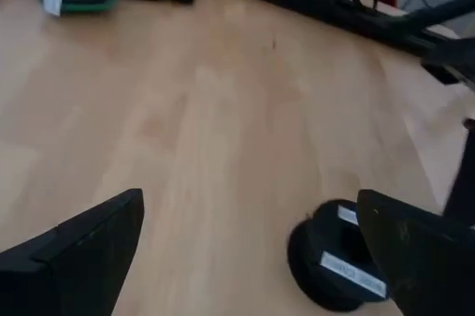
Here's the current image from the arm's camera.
Query: How far is the spool from the end effector fingertips? Tell me briefly.
Result: The spool is 0.105 m away.
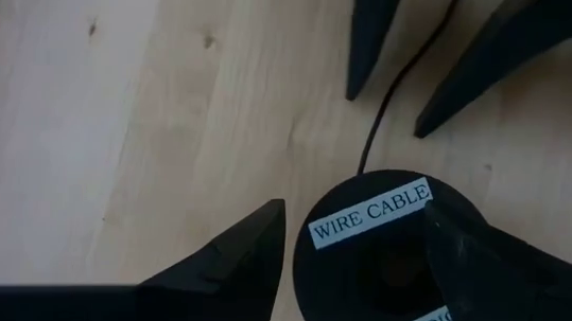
Query: How far is the spool @ [391, 250] from the end effector fingertips? Tell me briefly.
Result: The spool @ [391, 250] is 0.020 m away.
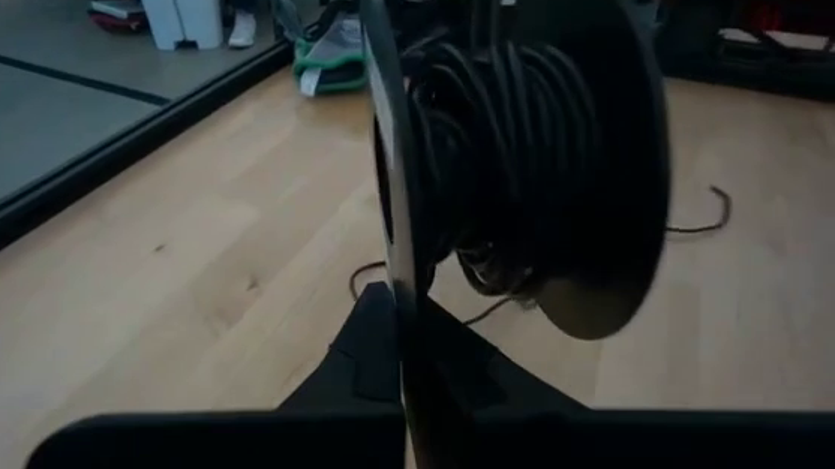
Query: How far is the black reel @ [520, 150] from the end effector fingertips? Tell me briefly.
Result: The black reel @ [520, 150] is 0.044 m away.
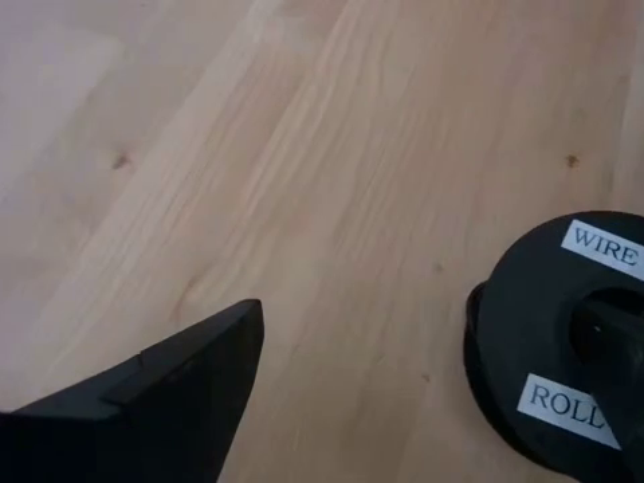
Query: How far is the disc @ [526, 318] from the end effector fingertips? Tell me briefly.
Result: The disc @ [526, 318] is 0.026 m away.
